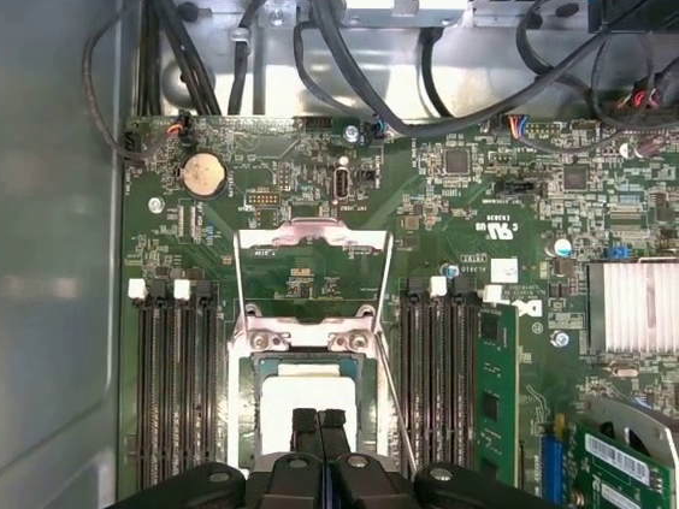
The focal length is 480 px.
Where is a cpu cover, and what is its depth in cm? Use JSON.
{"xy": [313, 236], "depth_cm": 22.6}
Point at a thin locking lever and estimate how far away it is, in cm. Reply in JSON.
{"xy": [396, 400], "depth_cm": 22.3}
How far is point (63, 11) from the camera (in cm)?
17.6
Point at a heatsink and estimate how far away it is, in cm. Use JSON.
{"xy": [636, 303], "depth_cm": 21.7}
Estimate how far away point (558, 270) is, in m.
0.226
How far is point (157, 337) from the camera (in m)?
0.226
